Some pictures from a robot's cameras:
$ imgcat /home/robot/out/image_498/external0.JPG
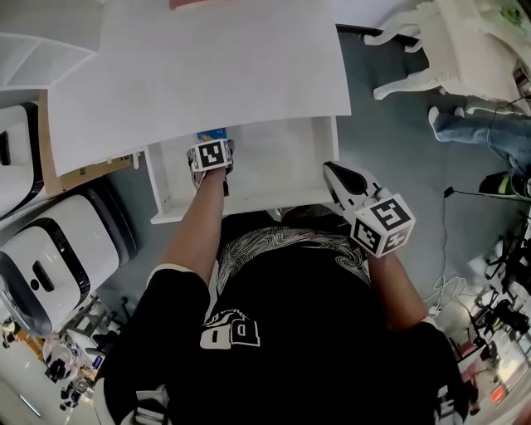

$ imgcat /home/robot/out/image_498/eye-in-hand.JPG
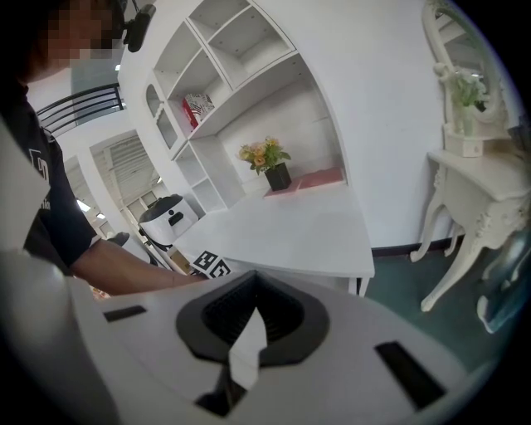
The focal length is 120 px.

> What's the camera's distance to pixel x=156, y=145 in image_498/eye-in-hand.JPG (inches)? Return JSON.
{"answer_in": 46}
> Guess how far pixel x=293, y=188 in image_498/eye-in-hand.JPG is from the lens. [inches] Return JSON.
{"answer_in": 23}
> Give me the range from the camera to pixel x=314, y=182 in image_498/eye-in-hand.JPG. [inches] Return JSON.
{"answer_in": 21}
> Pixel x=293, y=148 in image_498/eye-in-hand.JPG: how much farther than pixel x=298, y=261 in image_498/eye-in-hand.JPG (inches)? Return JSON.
{"answer_in": 15}
